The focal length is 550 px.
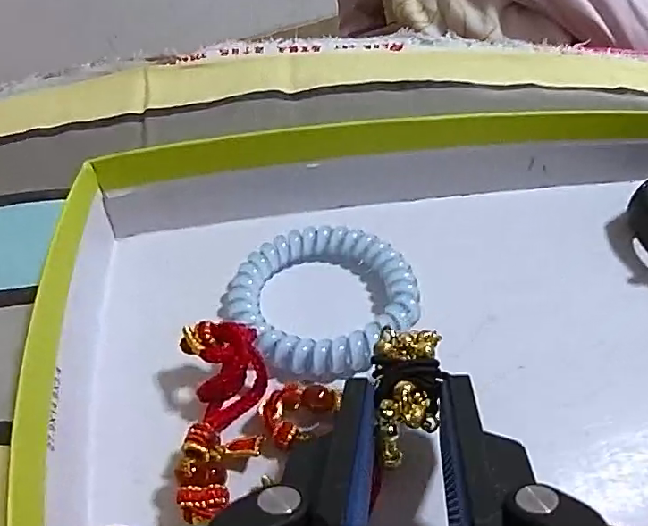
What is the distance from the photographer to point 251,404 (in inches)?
5.29

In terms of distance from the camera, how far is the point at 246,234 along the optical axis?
183 mm

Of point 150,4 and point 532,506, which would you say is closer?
point 532,506

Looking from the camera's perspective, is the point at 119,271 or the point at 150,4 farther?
the point at 150,4

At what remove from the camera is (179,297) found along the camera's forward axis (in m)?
0.167

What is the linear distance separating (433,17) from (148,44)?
2.534ft

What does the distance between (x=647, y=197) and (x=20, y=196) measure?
24.2cm

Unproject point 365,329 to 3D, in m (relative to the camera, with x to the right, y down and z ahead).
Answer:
(0.011, 0.018, 0.146)

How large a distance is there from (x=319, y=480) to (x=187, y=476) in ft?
0.143

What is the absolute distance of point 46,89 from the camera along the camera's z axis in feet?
0.857

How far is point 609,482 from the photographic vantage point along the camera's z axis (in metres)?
0.119

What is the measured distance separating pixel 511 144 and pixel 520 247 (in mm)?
38

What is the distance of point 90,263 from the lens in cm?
16.0

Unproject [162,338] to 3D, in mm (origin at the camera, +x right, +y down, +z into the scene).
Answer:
(-48, 22, 156)

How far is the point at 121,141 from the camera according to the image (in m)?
0.227

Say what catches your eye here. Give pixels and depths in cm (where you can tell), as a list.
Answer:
- pale blue spiral hair tie (319, 304)
- green-rimmed box lid (55, 263): 13.7 cm
- red knotted cord charm (225, 406)

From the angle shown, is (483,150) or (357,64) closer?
(483,150)

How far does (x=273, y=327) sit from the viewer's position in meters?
0.150
